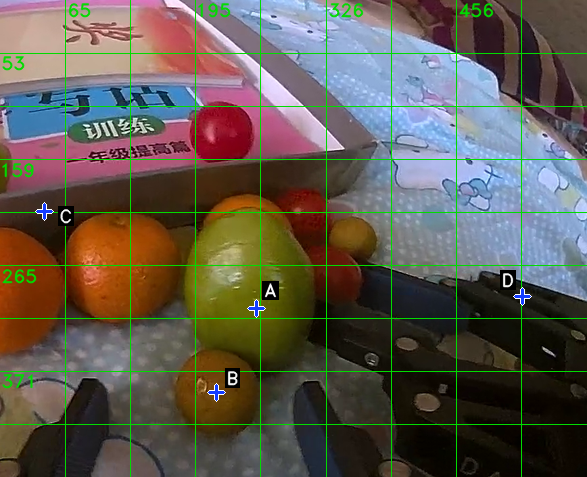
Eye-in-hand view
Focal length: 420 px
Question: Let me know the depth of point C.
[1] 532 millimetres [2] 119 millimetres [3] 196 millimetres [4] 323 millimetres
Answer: 2

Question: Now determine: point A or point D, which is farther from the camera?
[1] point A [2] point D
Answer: 2

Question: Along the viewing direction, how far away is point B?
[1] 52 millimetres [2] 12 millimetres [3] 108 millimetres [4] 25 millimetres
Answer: 3

